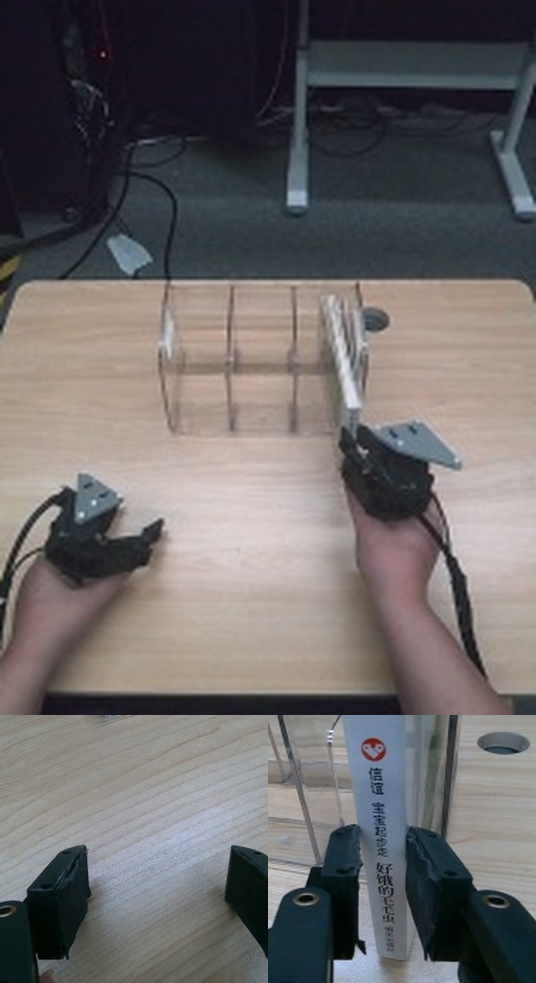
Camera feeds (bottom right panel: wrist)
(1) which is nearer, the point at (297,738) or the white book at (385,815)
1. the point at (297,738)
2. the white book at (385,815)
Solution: 2
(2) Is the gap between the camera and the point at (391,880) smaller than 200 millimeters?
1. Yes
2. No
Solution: 1
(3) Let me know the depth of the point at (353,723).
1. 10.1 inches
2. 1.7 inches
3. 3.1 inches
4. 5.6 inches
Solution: 3
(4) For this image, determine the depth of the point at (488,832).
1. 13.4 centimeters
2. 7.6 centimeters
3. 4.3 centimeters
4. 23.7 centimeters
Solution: 4
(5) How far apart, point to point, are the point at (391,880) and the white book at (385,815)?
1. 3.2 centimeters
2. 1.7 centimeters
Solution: 1
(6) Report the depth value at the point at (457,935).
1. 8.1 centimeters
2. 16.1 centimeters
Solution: 1
